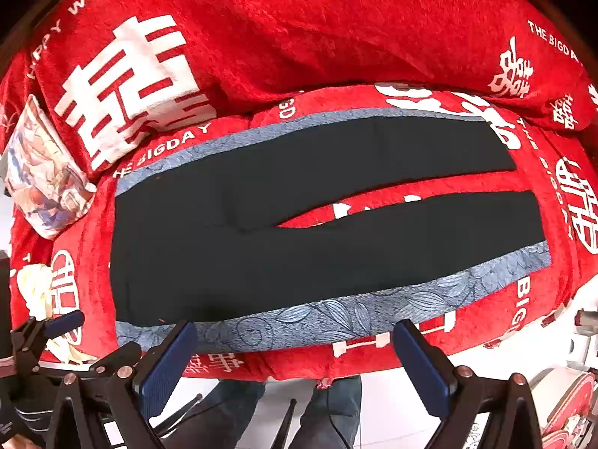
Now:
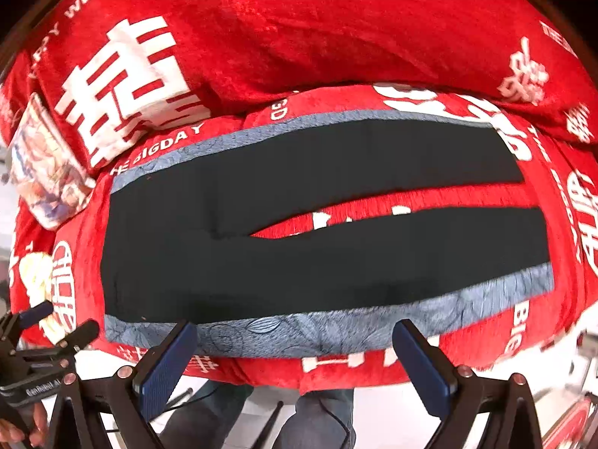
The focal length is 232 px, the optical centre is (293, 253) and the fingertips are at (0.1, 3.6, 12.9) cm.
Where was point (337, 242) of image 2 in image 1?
[357, 231]
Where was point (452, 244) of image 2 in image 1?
[460, 228]
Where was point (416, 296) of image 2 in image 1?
[434, 274]
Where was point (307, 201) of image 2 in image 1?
[326, 193]
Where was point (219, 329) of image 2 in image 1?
[248, 322]
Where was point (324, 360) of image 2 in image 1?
[354, 343]
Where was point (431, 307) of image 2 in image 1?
[447, 284]
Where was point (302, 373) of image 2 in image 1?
[333, 359]
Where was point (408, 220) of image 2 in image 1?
[419, 207]
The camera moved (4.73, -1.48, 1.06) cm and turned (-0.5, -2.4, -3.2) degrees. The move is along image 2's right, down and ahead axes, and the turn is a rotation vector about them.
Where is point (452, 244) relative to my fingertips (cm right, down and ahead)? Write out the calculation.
Match in image 1: (460, 228)
Lens distortion: too large to triangulate
Estimated depth: about 24.5 cm
Right of the camera: about 20.4 cm
Down from the camera: about -1.1 cm
From the fingertips = (right, down, depth) - fingertips = (20.4, -1.1, 24.5) - (0.1, 3.6, 12.9) = (20.3, -4.7, 11.6) cm
Between the fingers? no
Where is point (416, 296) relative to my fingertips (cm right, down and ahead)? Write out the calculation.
Match in image 1: (434, 274)
Lens distortion: too large to triangulate
Estimated depth: about 24.8 cm
Right of the camera: about 14.9 cm
Down from the camera: about 5.1 cm
From the fingertips = (right, down, depth) - fingertips = (14.9, 5.1, 24.8) - (0.1, 3.6, 12.9) = (14.8, 1.5, 11.9) cm
Between the fingers? no
